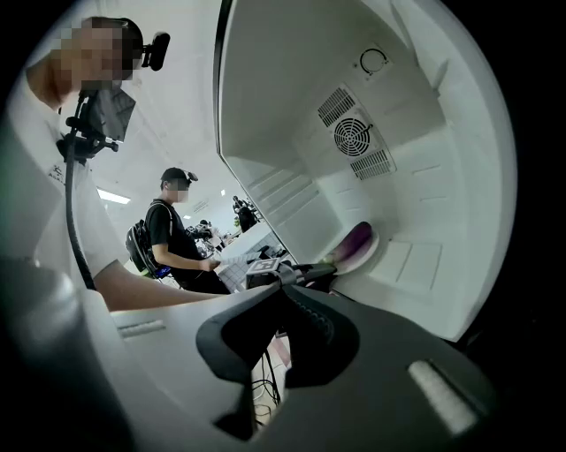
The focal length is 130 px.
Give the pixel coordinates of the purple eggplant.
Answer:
[355, 240]

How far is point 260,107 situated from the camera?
0.20 meters

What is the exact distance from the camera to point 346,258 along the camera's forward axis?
0.29 metres

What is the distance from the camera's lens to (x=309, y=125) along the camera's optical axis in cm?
30.2

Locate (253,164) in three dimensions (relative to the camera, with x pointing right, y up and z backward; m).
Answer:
(-0.082, 0.159, -0.337)

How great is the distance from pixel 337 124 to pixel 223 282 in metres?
1.35

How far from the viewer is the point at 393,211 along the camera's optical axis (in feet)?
0.87

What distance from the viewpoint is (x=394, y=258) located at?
23.4 centimetres

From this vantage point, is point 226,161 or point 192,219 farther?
point 192,219

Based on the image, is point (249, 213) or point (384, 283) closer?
point (384, 283)

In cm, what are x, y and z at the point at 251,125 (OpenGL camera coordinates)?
(-6.8, 20.7, -24.1)

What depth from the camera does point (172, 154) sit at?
9.213ft

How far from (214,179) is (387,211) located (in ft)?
16.11

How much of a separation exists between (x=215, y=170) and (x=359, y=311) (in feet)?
15.99

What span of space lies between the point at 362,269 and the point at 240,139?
0.41 meters

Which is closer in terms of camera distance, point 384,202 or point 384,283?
point 384,283

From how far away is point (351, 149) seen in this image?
259 mm

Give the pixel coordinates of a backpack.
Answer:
(139, 246)

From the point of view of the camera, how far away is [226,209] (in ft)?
14.95
